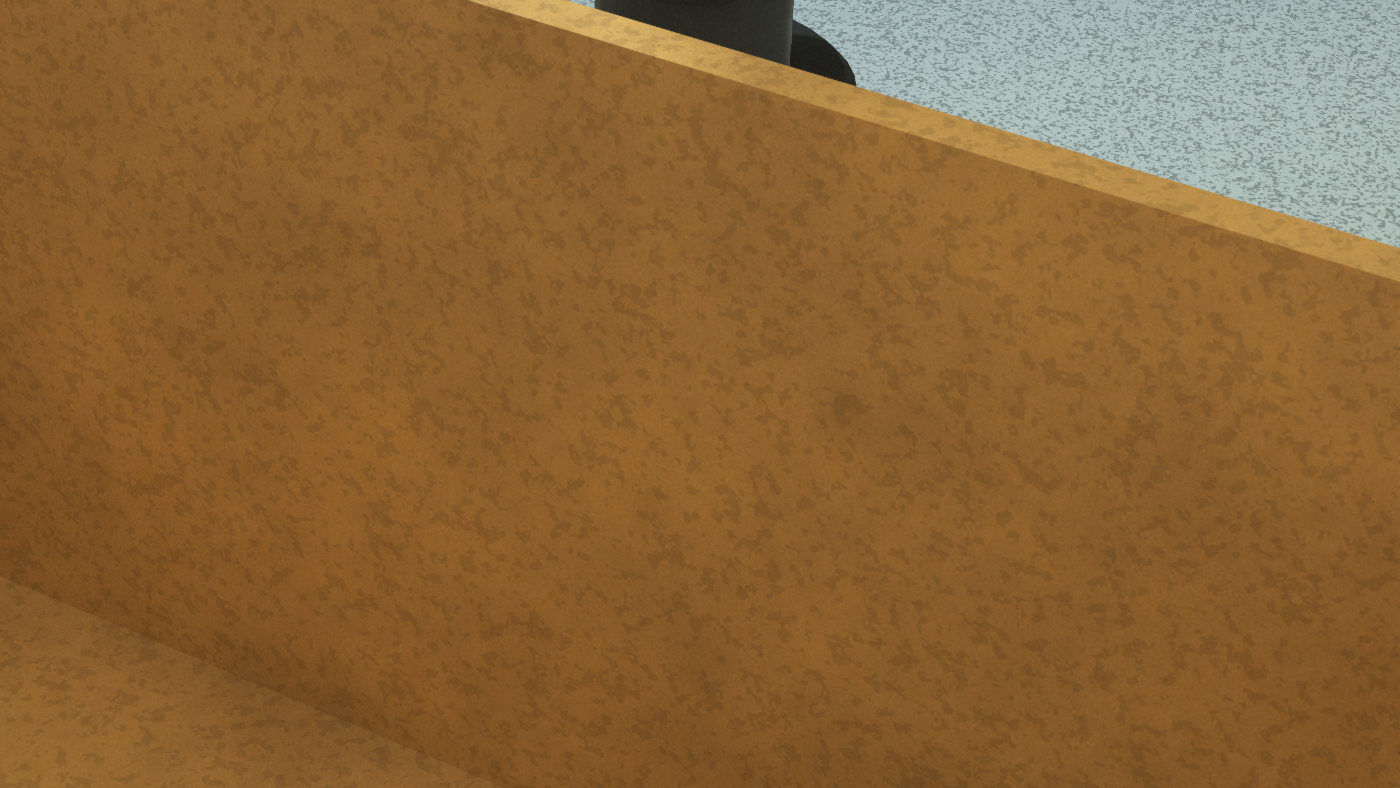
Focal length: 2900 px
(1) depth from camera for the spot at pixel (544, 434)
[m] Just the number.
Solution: 0.658
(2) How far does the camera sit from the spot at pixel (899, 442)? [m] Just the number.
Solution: 0.608
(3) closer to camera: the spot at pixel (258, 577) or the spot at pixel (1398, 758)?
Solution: spot at pixel (1398, 758)
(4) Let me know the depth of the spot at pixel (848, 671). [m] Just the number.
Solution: 0.648
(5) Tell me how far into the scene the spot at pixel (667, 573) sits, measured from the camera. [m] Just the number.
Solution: 0.661
